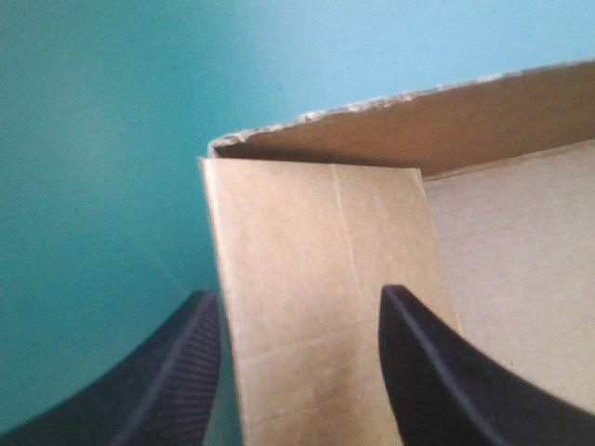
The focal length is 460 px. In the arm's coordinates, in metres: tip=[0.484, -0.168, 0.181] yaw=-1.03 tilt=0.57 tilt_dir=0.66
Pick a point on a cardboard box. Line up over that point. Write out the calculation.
Cardboard box: at (453, 192)
Where the gripper would land: (300, 320)
Gap right in the image ≈ 0.067 m
Gap up in the image ≈ 0.052 m
Image right, in the arm's axes = (cos(yaw), sin(yaw)) = (cos(-1.03), sin(-1.03)) = (0.515, -0.857)
Image up, in the arm's axes = (-sin(yaw), cos(yaw)) = (0.857, 0.515)
Move = gap right × image right + gap up × image up = 0.067 × (0.515, -0.857) + 0.052 × (0.857, 0.515) = (0.079, -0.031) m
Target = tip + move = (0.484, -0.168) + (0.079, -0.031) = (0.563, -0.199) m
Length of the move = √(0.079² + (-0.031)²) = 0.085 m
Lined up before moving (within 0.02 m)? 0.085 ≥ 0.02, so no
